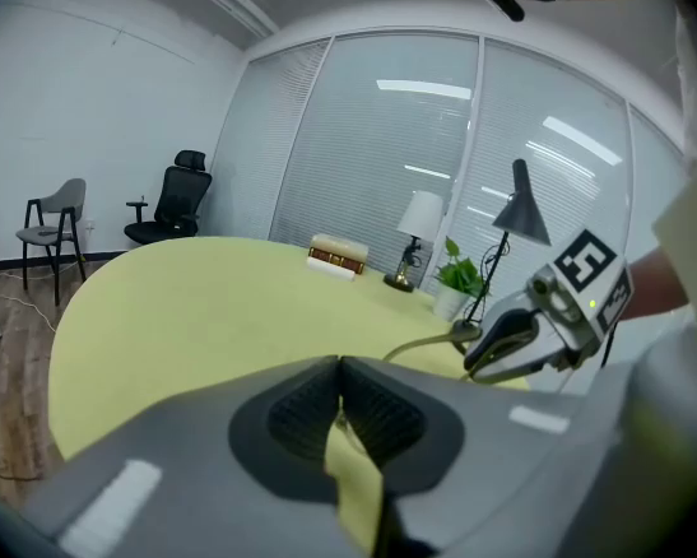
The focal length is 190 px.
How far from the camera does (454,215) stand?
86.7 centimetres

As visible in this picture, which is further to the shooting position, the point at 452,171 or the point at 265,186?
the point at 265,186

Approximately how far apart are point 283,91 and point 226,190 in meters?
1.014

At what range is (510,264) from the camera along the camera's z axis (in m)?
0.800

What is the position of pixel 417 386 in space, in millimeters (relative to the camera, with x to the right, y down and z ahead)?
(27, 42, 69)

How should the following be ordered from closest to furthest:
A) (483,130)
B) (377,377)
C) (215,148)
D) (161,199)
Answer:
(377,377) → (483,130) → (161,199) → (215,148)

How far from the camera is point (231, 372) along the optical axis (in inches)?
6.94

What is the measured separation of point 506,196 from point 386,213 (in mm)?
625

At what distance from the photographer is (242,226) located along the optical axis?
1.412 meters

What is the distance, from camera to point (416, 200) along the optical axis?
0.668 m

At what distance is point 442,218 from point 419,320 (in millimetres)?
638

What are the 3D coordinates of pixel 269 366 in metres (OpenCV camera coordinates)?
(-0.091, 0.104, 0.206)

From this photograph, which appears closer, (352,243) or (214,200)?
(352,243)

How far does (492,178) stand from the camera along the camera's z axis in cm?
75.9

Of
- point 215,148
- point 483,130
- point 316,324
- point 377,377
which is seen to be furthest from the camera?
point 215,148

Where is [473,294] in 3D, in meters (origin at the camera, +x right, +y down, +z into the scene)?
(0.362, 0.052, 0.511)

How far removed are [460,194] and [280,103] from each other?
1479 mm

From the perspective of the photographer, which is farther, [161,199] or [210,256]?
[161,199]

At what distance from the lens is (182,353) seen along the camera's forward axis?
0.166m

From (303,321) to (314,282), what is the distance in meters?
0.205

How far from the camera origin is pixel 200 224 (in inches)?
66.49

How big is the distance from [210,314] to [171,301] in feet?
0.231

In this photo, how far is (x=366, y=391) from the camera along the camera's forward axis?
8.3 centimetres
